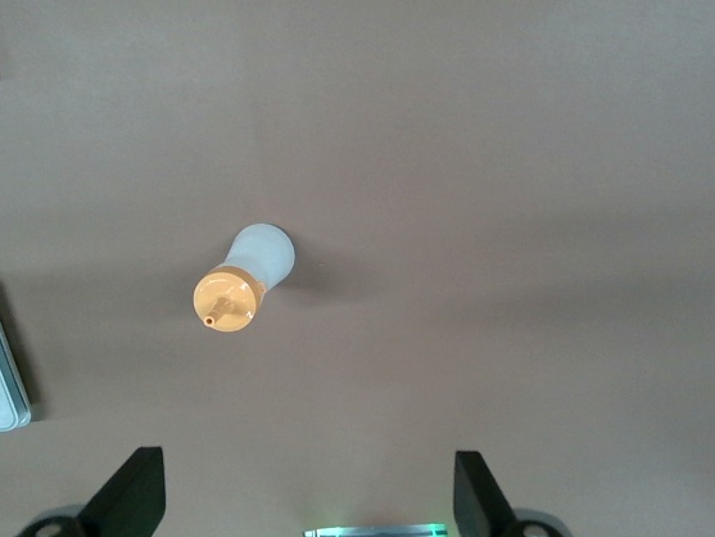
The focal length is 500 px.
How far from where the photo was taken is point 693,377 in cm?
59.2

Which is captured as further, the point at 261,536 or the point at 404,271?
the point at 261,536

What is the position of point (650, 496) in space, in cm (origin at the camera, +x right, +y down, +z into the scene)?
(38.1, 29.7, 64.2)

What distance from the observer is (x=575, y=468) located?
633mm

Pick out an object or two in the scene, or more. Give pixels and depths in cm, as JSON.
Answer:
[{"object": "sauce bottle", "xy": [245, 275], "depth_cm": 40.9}]

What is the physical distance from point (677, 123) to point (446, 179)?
0.237m

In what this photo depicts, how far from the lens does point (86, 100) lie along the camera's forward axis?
1.698ft

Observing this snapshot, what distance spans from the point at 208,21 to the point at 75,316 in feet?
1.225

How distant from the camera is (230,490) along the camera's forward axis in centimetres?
65.7

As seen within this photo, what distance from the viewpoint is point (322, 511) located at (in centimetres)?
66.4

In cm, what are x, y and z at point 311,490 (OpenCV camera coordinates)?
(-6.2, 29.6, 65.4)

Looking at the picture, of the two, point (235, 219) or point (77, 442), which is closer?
point (235, 219)

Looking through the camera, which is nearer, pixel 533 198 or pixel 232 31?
pixel 232 31

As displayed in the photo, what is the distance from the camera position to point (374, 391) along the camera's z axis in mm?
608

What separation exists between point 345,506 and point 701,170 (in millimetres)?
582

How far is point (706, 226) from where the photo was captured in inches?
21.26

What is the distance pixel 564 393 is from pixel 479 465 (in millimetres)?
524

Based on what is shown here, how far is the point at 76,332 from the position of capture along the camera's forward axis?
595 mm
